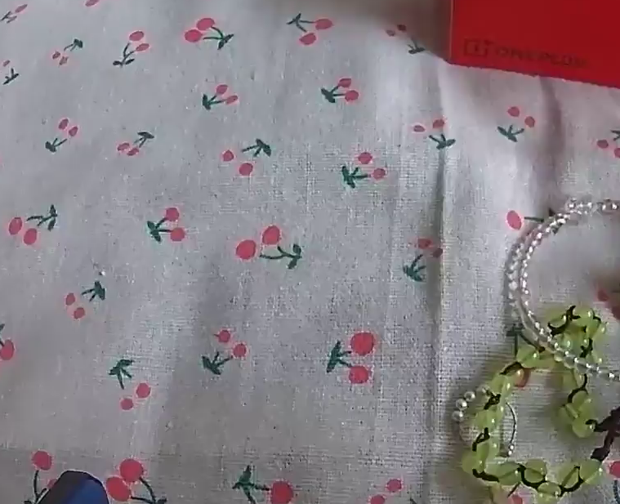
how far away is point (234, 6) from the camera in this shot
In millimetres, please. A rough figure will do.

About 212 millimeters

distance from point (231, 299) to point (215, 39), in millimetres? A rough figure will do.

About 98 millimeters

Estimate the camera's range to point (287, 79). In millimetres, please. A rough figure will do.

About 193 millimeters

Guess how far point (215, 39) is from the lens. In millimetres, please. A rough figure will do.

About 206 millimeters

What's the distance from my viewpoint to point (317, 332), in millimetres? A rough figure will do.

About 160 millimeters

Let me know the depth of point (464, 158). In millimetres, please. A rough figure will do.

About 177 millimeters

How far away from the viewer does point (547, 211) sit, in millimetres? A rough figure will do.

About 169 millimeters

Work out how far point (231, 299) is from the camera's viewpoint. In millimetres, please. A rough figure will do.

About 168 millimeters

